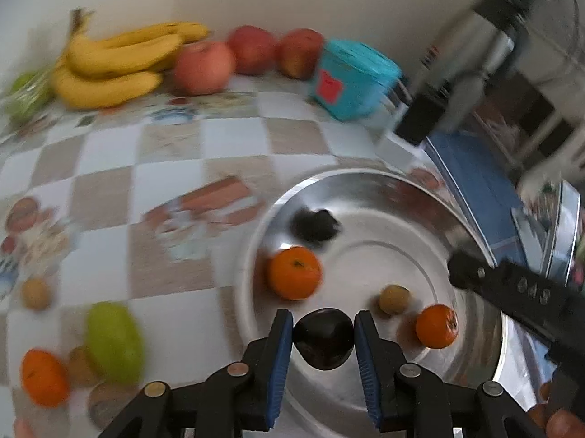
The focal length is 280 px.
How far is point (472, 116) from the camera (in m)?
0.517
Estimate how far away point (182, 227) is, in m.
0.198
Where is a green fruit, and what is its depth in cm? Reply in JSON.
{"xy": [113, 342], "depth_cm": 11.9}
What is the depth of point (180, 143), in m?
0.233
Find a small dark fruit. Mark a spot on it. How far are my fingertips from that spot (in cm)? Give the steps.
Where the fingertips would meet: at (319, 316), depth: about 13.1 cm
Small dark fruit: at (325, 344), depth: about 11.3 cm
Forward = object depth - fingertip depth = 11.3 - 13.1 = -1.8 cm
Right of the fingertips: about 0.2 cm
Down from the fingertips: about 0.8 cm
Straight-line distance = sqrt(forward^2 + right^2 + down^2) = sqrt((-1.8)^2 + 0.2^2 + 0.8^2) = 2.0 cm
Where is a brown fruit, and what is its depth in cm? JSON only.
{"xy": [395, 299], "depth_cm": 20.2}
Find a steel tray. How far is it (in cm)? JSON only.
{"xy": [487, 360], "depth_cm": 19.6}
